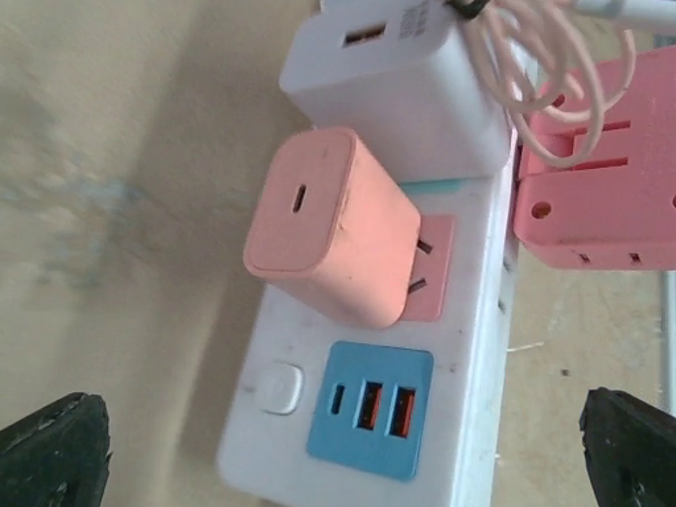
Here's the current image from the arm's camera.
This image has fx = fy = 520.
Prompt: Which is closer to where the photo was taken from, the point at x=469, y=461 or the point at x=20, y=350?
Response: The point at x=469, y=461

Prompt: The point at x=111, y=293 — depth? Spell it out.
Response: Eighteen centimetres

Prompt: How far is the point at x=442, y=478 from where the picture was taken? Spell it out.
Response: Thirteen centimetres

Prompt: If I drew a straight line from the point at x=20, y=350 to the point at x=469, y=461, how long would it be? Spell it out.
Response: Fourteen centimetres

